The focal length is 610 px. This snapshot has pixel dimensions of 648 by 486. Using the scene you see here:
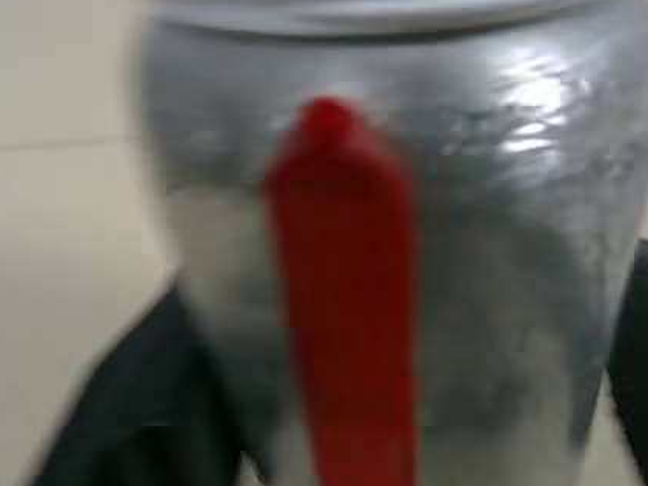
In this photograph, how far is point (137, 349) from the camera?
2.70 inches

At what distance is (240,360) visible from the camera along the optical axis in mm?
65

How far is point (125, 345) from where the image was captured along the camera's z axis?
2.74 inches

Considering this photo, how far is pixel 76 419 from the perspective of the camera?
6.4 centimetres

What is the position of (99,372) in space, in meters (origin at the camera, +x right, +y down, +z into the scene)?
(-0.024, 0.014, 0.067)

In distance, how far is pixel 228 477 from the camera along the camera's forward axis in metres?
0.069

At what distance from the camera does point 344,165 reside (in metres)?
0.054

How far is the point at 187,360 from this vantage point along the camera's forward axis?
66 millimetres

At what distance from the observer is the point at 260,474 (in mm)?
75

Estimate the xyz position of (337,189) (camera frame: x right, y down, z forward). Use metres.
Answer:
(0.001, -0.005, 0.056)

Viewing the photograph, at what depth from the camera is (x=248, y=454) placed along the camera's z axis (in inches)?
2.89

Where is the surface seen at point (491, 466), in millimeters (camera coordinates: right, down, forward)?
(18, 24, 64)
